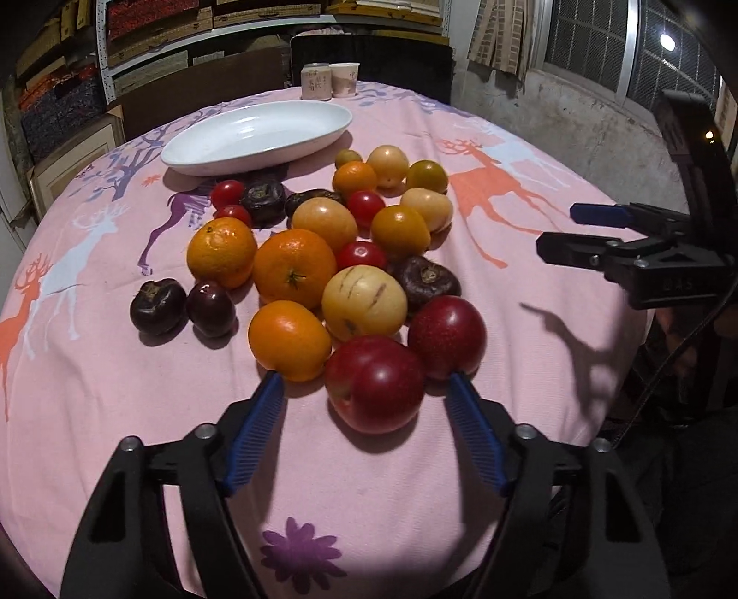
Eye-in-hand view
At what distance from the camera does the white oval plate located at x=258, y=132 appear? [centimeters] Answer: about 34.5 cm
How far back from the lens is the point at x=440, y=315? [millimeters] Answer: about 120 mm
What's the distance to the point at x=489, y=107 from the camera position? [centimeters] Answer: about 128.6 cm
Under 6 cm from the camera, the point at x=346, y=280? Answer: no
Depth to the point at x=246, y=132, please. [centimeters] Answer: about 34.4 cm
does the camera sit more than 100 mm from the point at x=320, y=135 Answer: yes
